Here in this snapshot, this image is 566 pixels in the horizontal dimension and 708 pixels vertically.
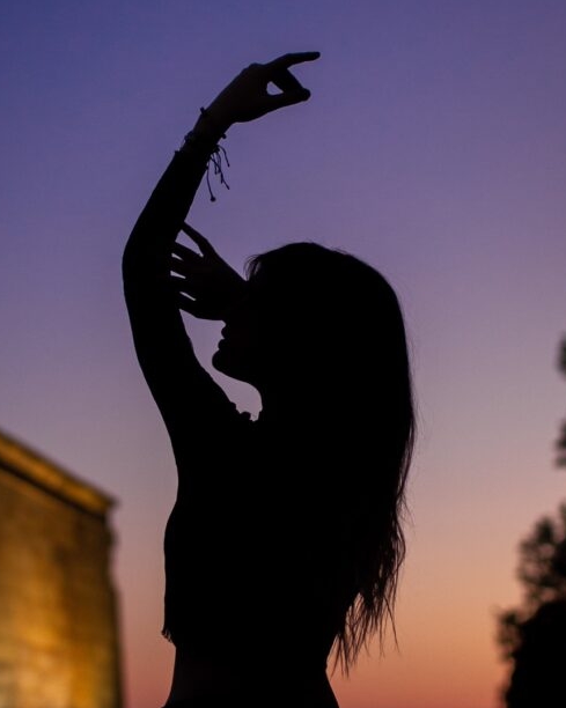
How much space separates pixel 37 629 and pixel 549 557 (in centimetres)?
1245

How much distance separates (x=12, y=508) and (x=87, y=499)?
4.78 metres

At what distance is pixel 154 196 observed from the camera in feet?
6.75

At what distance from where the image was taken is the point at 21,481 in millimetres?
29479

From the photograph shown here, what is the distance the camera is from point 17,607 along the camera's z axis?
28177 mm

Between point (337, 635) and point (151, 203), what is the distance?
695mm

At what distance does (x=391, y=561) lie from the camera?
2.21 m

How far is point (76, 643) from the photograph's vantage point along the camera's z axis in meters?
31.5

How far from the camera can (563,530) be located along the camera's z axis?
32833 millimetres

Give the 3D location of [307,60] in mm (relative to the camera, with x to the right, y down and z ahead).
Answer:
(40, -487, 2359)

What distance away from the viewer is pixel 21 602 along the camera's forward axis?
1120 inches

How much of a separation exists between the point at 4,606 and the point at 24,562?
1902 millimetres

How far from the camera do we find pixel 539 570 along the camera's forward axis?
3416cm

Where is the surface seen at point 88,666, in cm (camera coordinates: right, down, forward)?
(-444, 715, 3186)

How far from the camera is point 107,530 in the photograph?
34926 millimetres

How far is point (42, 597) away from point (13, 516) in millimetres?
2124

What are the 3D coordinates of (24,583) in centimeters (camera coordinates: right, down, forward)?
(-534, 475, 2889)
